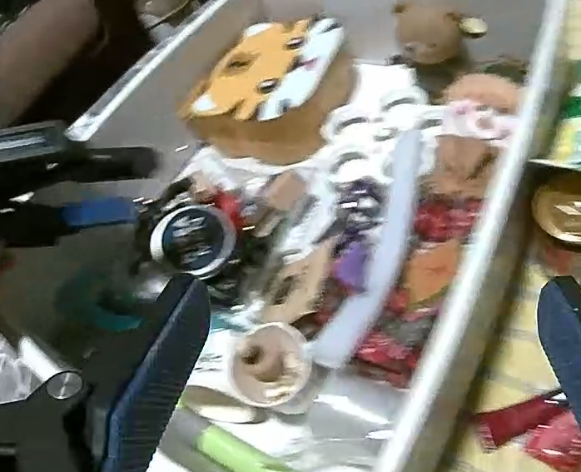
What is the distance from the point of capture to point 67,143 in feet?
0.782

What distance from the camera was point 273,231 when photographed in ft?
1.234

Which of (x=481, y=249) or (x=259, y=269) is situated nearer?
(x=481, y=249)

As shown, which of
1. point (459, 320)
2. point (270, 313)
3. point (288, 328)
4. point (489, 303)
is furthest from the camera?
point (270, 313)

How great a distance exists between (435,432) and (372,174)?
209mm

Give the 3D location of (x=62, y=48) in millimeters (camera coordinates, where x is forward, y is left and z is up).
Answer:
(989, 512, 379)

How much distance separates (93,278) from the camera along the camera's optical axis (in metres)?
0.393

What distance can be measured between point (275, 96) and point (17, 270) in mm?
248

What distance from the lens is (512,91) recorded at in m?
0.335

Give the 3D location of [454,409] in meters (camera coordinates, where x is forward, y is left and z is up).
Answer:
(0.246, -0.080, -0.092)

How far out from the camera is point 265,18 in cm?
49.6

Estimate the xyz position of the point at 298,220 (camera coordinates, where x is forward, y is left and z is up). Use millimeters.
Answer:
(390, -6, 12)

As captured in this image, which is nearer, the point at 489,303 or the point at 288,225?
the point at 489,303

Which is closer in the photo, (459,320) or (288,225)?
(459,320)

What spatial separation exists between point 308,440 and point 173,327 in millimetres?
212

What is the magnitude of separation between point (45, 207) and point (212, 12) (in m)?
0.249

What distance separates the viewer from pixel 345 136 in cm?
42.5

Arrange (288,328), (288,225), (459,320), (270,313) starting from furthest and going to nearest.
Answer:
(288,225), (270,313), (288,328), (459,320)

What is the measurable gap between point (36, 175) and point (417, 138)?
0.843ft

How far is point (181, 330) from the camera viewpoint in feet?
0.353

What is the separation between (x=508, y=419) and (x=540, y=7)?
11.54 inches

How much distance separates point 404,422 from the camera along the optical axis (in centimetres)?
18.7

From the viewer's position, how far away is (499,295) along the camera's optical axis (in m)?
0.278
